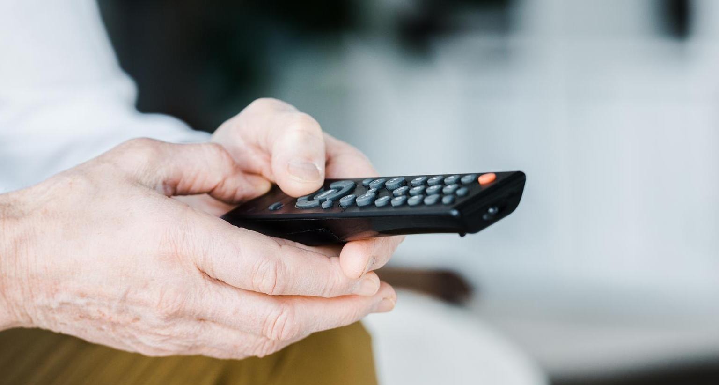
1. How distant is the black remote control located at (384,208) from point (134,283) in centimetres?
12.1 centimeters
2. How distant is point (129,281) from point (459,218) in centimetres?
15.8 centimeters
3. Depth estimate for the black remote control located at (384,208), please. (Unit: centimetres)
42.3 centimeters
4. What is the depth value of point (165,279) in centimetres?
44.7 centimeters
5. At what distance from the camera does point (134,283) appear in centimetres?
44.8 centimeters
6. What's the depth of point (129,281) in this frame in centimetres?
44.8 centimeters
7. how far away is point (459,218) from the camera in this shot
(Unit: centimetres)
39.3 centimeters
